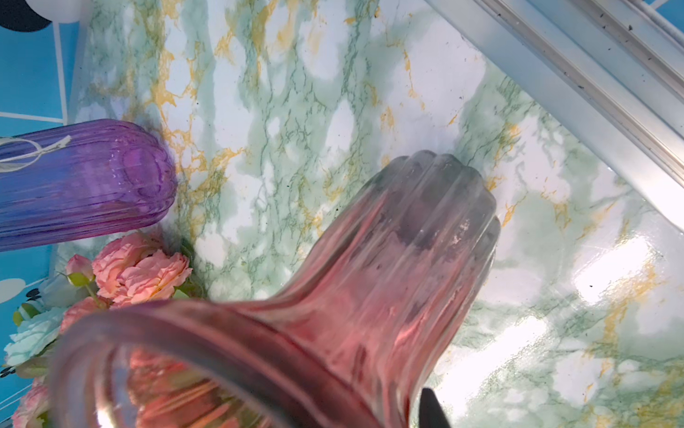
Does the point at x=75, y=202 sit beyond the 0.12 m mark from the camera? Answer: Yes
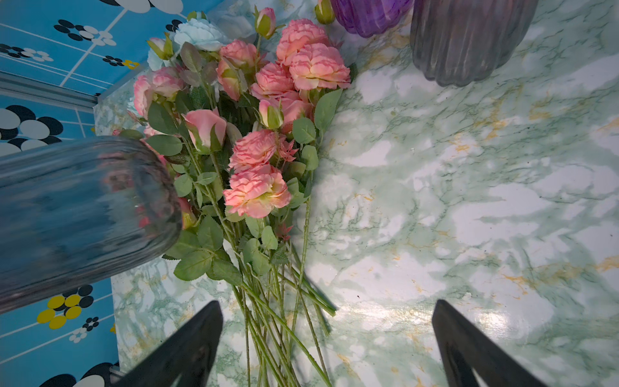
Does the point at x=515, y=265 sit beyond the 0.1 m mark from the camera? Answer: Yes
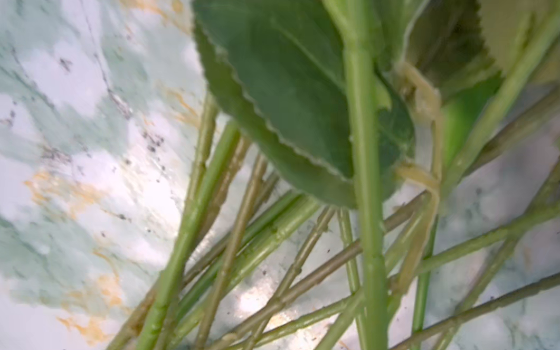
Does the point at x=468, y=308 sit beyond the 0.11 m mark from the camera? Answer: Yes
